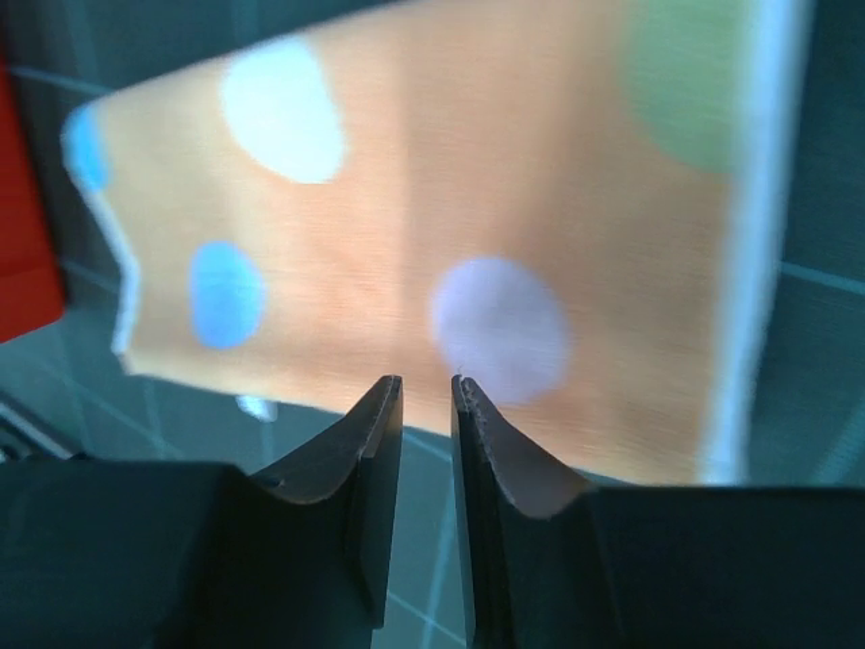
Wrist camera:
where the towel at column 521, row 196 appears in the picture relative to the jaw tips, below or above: above
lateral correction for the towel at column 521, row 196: 1.0 in right
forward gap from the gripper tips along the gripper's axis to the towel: 1.3 in
